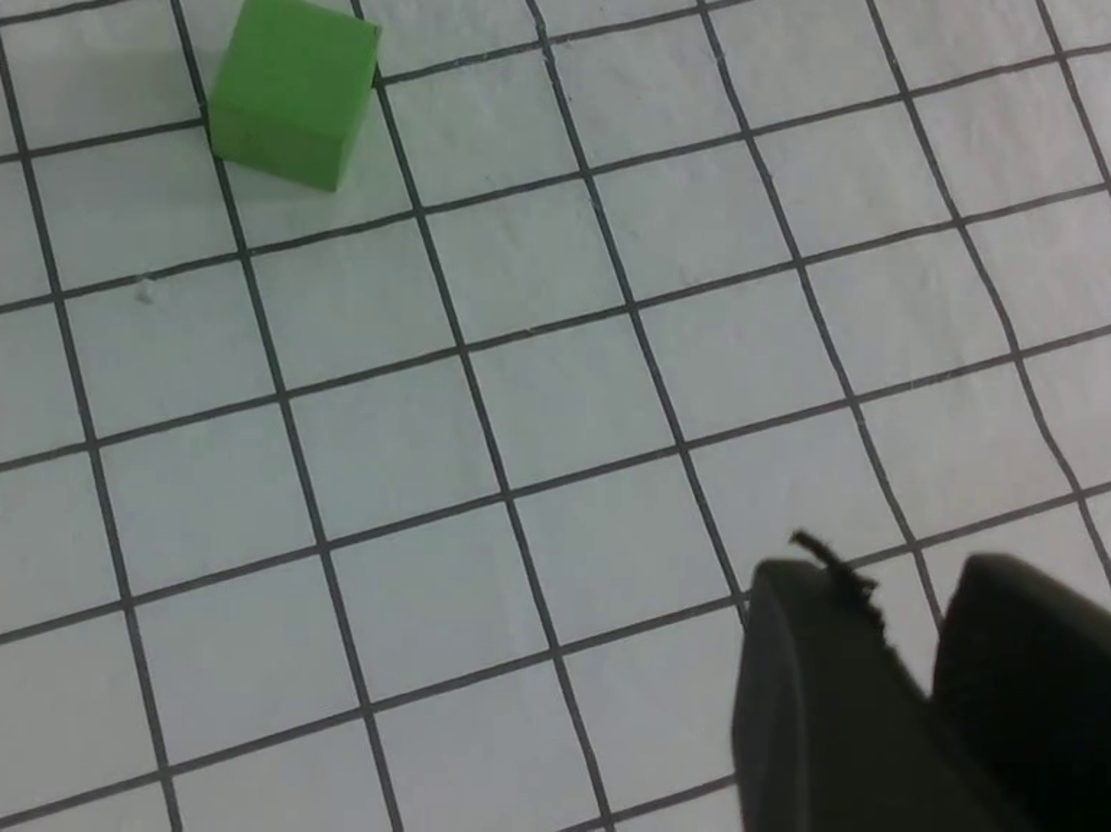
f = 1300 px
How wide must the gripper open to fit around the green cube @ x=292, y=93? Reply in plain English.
The breadth of the green cube @ x=292, y=93 is about 3.7 centimetres.
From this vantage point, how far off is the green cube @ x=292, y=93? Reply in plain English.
The green cube @ x=292, y=93 appears at a camera distance of 32.4 centimetres.
